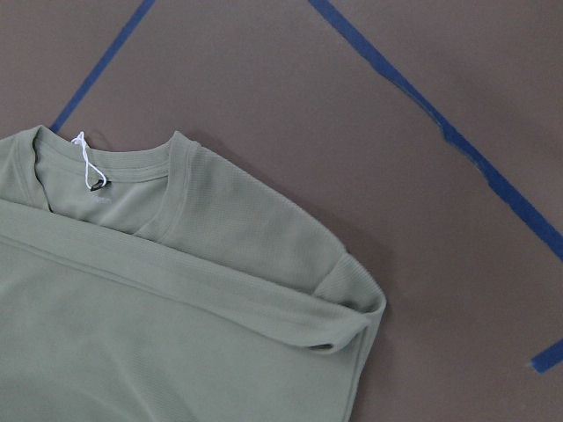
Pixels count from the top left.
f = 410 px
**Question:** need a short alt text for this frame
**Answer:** Grey-green shirt with a sleeve folded across it on a brown surface marked with blue tape.

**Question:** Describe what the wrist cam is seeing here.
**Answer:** A grey-green shirt lies on a plain brown surface, with one long sleeve folded across its front. A white string is looped at the inside of the collar. Strips of blue tape run across the surface around it.

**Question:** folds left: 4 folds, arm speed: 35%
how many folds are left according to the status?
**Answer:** 4 folds

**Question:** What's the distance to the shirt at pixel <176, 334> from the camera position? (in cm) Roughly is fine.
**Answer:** 34 cm

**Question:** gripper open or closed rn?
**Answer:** Can't tell, no gripper fingers are visible in this photo.

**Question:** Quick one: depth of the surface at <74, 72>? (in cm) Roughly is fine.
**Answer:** 37 cm

